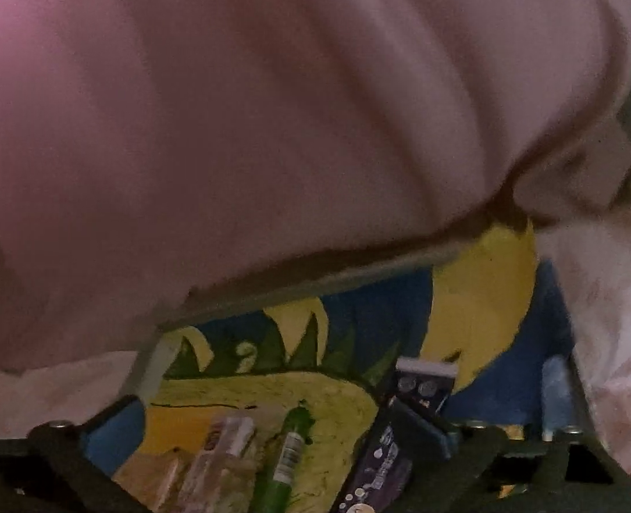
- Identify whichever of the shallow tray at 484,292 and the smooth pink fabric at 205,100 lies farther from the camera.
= smooth pink fabric
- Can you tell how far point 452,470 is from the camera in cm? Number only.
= 7.2
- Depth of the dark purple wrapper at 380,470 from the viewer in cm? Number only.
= 22.6
